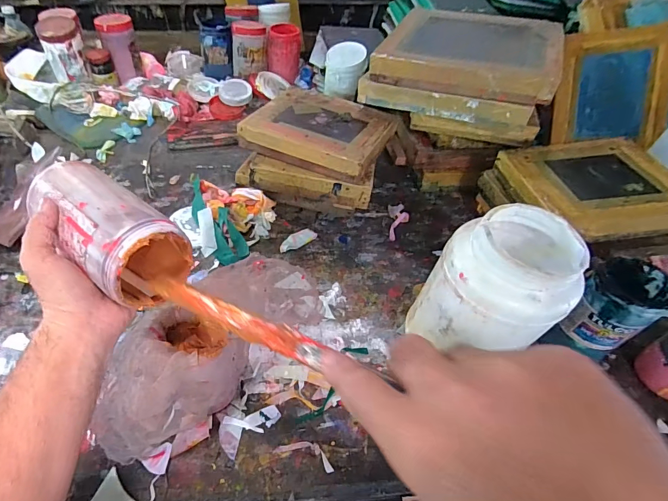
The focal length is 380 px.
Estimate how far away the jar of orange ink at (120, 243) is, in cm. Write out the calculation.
Edge pixels: (34, 177), (157, 300)
True span ~ 18.1 cm
Span in the image = sqrt((157 - 34)**2 + (300 - 177)**2) = 174 px
Depth = focal length * true span / span in the image = 380 * 18.1 / 174 = 39.5 cm
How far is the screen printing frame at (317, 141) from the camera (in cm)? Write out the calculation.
Edge pixels: (242, 119), (375, 163)
True span ~ 29.0 cm
Span in the image = sqrt((375 - 242)**2 + (163 - 119)**2) = 140 px
Depth = focal length * true span / span in the image = 380 * 29.0 / 140 = 78.7 cm
